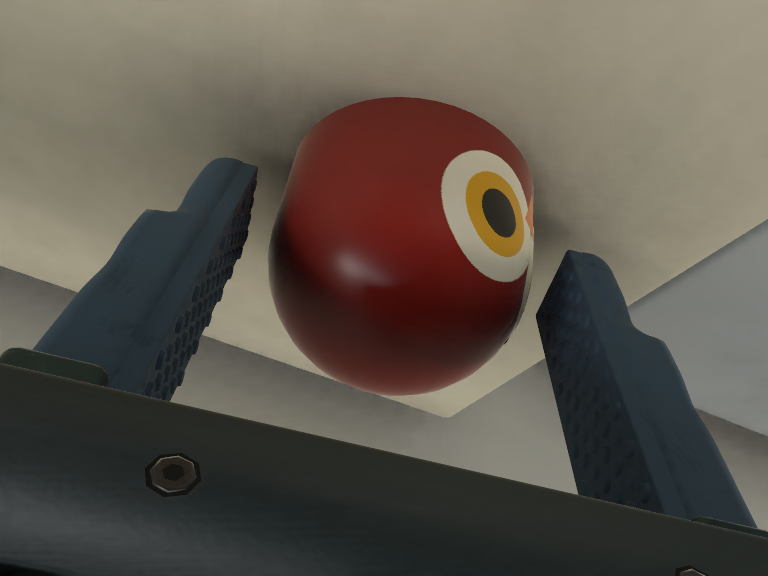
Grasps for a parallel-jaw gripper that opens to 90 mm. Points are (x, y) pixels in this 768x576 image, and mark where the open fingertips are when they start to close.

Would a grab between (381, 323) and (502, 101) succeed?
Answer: Yes

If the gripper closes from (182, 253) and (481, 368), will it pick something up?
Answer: No

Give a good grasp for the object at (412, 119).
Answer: [[214, 151], [576, 299]]

